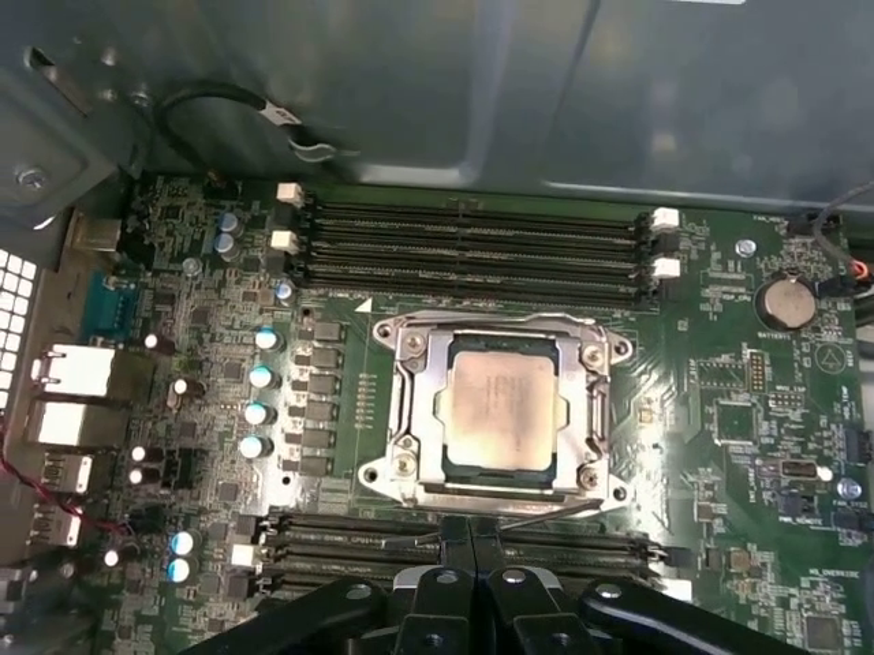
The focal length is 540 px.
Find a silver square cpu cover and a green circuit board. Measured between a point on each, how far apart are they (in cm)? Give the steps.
Silver square cpu cover: pixel (417, 410), depth ≈ 20.4 cm
Green circuit board: pixel (710, 396), depth ≈ 21.1 cm
Offset across the image ≈ 11.5 cm
Depth offset = 21.1 - 20.4 = 0.7 cm
Distance = √(offset across the image² + depth offset²) = √(11.5² + 0.7²) = 11.5 cm
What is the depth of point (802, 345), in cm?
21.5
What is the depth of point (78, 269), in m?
0.201
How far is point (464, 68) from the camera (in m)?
0.162
